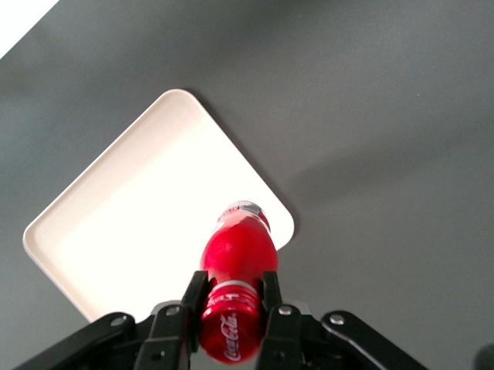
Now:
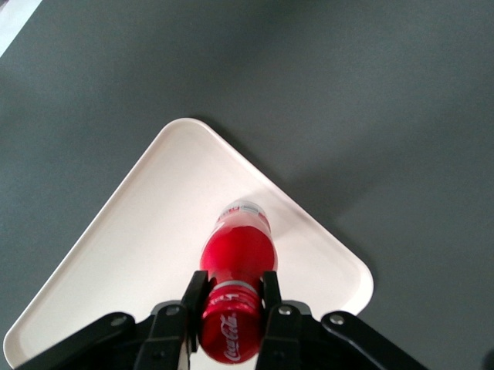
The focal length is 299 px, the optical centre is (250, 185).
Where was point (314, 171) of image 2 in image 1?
[266, 145]
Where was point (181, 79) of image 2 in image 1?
[181, 59]
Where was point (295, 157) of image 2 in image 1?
[254, 132]
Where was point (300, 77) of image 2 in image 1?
[267, 74]
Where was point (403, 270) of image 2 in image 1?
[316, 225]
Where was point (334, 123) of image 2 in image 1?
[286, 113]
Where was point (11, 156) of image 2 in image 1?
[42, 95]
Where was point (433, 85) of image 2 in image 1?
[359, 98]
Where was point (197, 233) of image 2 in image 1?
[176, 176]
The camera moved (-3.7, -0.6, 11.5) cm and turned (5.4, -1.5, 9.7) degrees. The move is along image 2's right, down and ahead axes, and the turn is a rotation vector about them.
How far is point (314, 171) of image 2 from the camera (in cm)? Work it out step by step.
Same point in image 1: (266, 145)
Lens distortion: small
Corrected for the turn = (266, 145) rotated by (-5.4, 1.5, -9.7) degrees = (269, 170)
Disparity in x = 269 − 314 = -45 px
Pixels from centre = 269 − 250 = 19 px
Depth = (focal length × move right − pixels from centre × move ahead) / disparity = (299 × (-3.7) − 19 × 11.5) / (-45) = (-1106.3 − 218.5) / (-45) = -1324.8 / (-45) = 29.4 cm
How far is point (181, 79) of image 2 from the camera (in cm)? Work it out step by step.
Same point in image 1: (181, 59)
Lens distortion: small
Corrected for the turn = (181, 59) rotated by (-5.4, 1.5, -9.7) degrees = (174, 104)
Disparity in y = 104 − 79 = 25 px
Pixels from centre = 104 − 185 = -81 px
Depth = (focal length × move down − pixels from centre × move ahead) / disparity = (299 × (-0.6) − (-81) × 11.5) / 25 = (-179.4 − (-931.5)) / 25 = 752.1 / 25 = 30.1 cm
